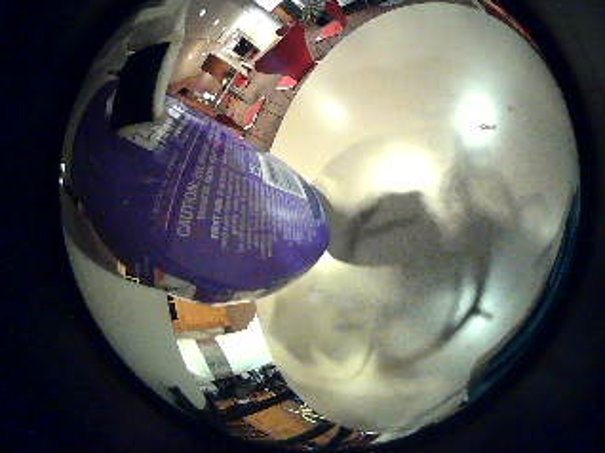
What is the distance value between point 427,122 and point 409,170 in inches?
1.91

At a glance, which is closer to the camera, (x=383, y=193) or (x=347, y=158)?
(x=383, y=193)

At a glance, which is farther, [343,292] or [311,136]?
[311,136]

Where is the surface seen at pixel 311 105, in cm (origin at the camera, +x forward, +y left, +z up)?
(16.3, -0.8, 17.7)

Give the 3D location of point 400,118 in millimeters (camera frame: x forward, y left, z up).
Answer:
(84, -87, 92)

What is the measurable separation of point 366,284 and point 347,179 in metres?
0.092

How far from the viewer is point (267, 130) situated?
147.2 cm

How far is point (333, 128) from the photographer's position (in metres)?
0.134

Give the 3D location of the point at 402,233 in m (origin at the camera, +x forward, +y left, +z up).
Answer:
(0.090, -0.071, -0.008)

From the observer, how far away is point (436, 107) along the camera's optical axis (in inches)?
2.32

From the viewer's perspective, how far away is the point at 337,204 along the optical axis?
127 millimetres

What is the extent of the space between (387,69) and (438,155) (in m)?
0.136

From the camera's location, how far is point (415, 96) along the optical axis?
0.227 feet

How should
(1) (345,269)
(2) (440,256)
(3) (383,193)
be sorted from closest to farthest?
(2) (440,256) < (3) (383,193) < (1) (345,269)

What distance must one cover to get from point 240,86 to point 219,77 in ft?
7.189

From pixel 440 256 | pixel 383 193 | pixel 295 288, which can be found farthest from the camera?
pixel 295 288

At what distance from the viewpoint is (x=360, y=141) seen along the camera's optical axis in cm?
11.2

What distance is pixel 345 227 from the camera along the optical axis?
4.77 inches

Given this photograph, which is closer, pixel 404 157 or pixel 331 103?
pixel 404 157

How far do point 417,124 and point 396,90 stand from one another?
0.176ft

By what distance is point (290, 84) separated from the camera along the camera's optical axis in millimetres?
818

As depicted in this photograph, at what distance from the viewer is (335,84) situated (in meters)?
0.134

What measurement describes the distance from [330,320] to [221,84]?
5906 millimetres
